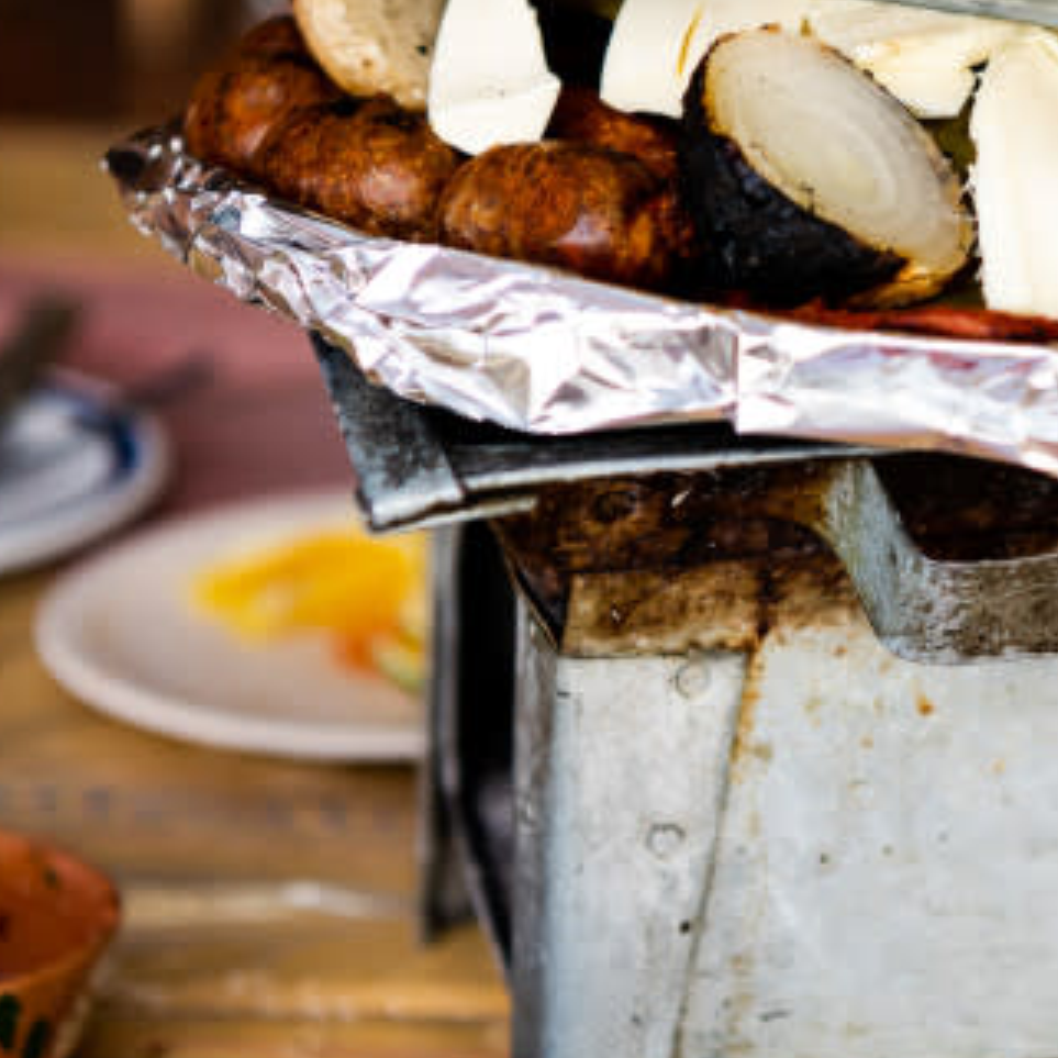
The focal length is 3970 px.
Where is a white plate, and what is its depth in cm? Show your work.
Pixel: (205, 660)
Opposite edges: (57, 581), (423, 726)
Size in pixels = √((423 − 57)² + (726 − 581)²) = 394 px
True size ≈ 9.7 cm
Distance = focal length × true size ÷ size in pixels = 3970 × 9.7 ÷ 394 = 97.7 cm
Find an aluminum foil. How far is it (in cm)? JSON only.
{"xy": [858, 380], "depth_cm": 67.5}
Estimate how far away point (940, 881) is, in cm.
76.8
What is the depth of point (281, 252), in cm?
71.7
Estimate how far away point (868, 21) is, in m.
0.742
